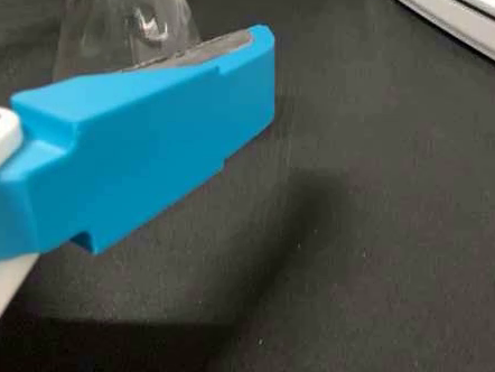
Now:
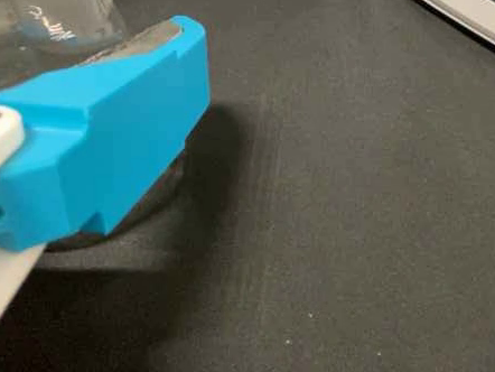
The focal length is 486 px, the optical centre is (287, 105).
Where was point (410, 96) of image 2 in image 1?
[398, 84]
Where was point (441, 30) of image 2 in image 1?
[427, 33]
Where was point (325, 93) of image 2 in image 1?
[330, 81]
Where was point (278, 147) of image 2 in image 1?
[292, 120]
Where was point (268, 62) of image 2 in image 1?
[284, 57]
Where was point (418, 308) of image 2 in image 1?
[395, 229]
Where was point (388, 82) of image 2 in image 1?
[380, 73]
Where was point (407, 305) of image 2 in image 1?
[386, 227]
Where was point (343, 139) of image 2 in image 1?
[343, 115]
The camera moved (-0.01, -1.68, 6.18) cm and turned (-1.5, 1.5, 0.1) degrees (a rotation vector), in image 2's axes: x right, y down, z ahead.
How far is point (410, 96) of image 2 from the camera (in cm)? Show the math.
In image 1: (398, 84)
Lens distortion: small
With the camera's turn undone = (398, 84) rotated by (1.5, -1.5, -0.1) degrees = (385, 71)
Shift in x = 385 - 410 = -25 px
Pixels from centre = 385 - 287 = 98 px
Depth = (focal length · move right - pixels from centre · move ahead) / shift = (486 · (-0.01) - 98 · 6.18) / (-25) = (-4.86 - 605.64) / (-25) = -610.5 / (-25) = 24.4 cm
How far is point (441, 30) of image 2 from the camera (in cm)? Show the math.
In image 1: (427, 33)
Lens distortion: small
With the camera's turn undone = (427, 33) rotated by (1.5, -1.5, -0.1) degrees = (414, 20)
Shift in x = 414 - 441 = -27 px
Pixels from centre = 414 - 287 = 127 px
Depth = (focal length · move right - pixels from centre · move ahead) / shift = (486 · (-0.01) - 127 · 6.18) / (-27) = (-4.86 - 784.86) / (-27) = -789.72 / (-27) = 29.2 cm
